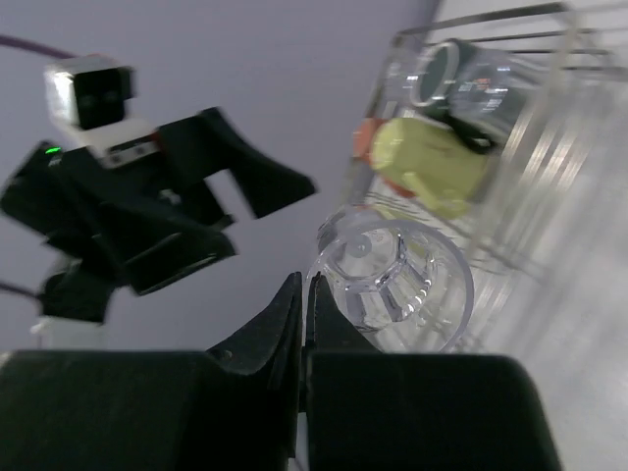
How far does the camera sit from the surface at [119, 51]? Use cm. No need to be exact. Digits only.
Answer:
60
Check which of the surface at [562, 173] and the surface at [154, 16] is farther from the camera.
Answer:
surface at [154, 16]
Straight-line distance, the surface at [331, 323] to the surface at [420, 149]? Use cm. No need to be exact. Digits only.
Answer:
36
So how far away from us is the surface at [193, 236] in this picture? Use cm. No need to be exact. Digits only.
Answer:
22
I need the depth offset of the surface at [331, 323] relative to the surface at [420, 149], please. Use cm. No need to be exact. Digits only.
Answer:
-32
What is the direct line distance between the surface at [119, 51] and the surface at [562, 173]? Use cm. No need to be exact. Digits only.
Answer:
64
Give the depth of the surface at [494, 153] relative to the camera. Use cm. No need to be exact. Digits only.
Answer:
44
